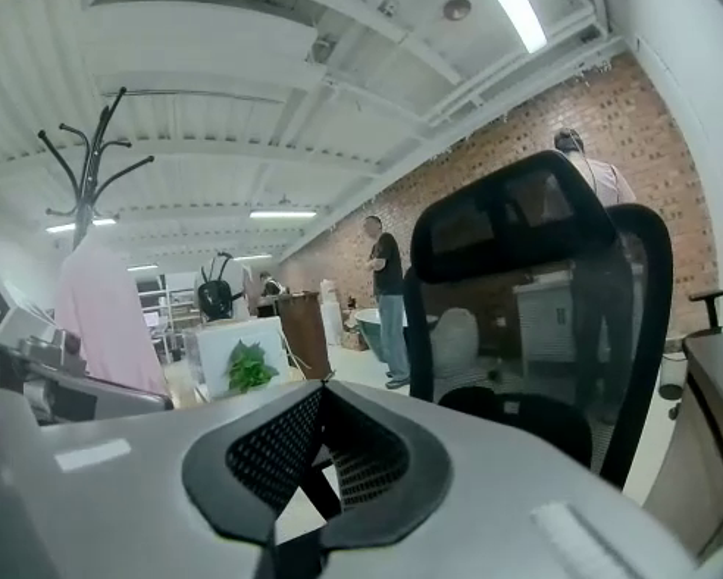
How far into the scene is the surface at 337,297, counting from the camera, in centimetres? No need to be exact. 474 centimetres
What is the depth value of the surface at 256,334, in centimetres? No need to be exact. 67 centimetres
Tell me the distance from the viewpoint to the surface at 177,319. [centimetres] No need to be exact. 429 centimetres
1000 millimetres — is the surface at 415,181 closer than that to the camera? No
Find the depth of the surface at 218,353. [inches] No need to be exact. 22 inches
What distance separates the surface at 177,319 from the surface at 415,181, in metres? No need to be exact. 5.85 metres
